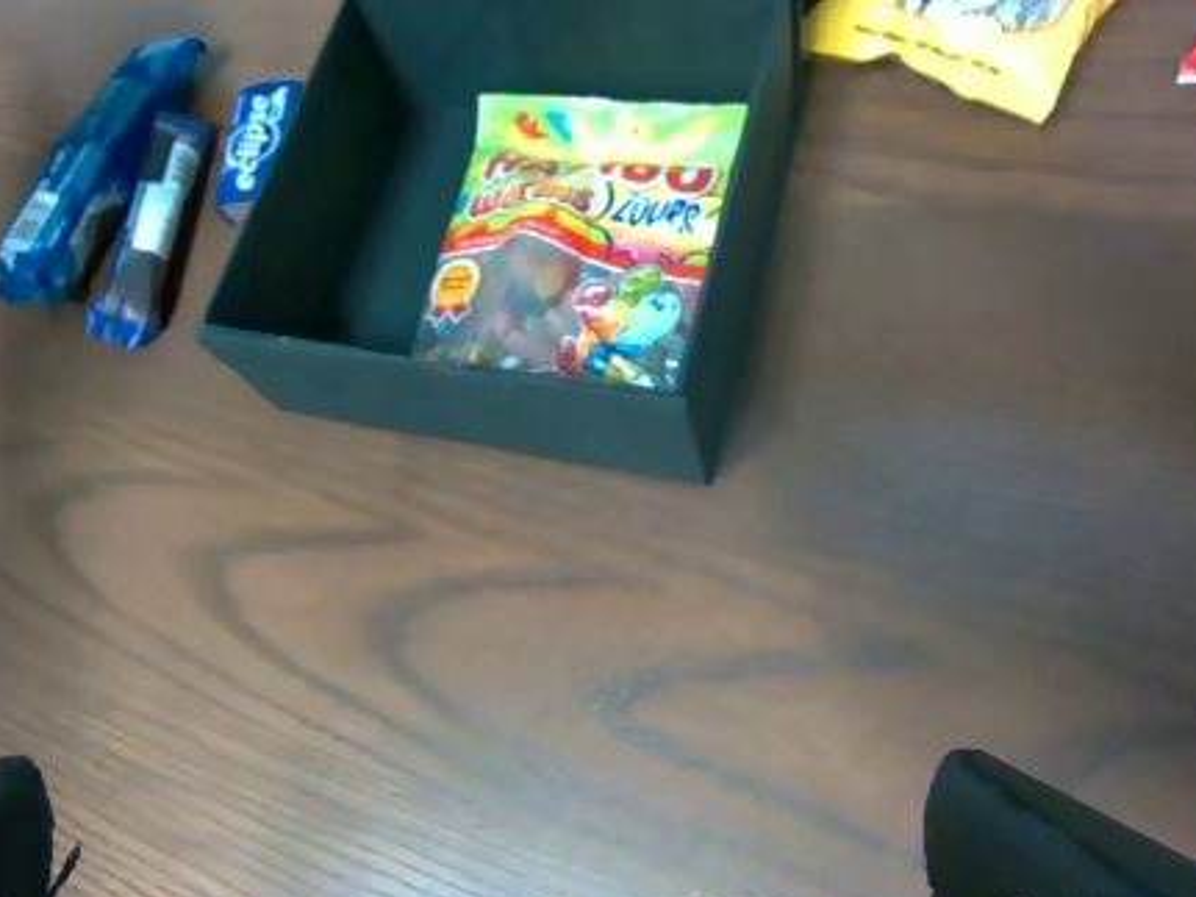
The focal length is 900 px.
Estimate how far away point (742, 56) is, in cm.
36.9
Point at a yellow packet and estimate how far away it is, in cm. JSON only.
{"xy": [992, 45], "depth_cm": 35.1}
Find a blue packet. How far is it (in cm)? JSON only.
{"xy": [67, 218], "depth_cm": 48.0}
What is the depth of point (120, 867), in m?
0.37
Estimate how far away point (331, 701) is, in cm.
37.0
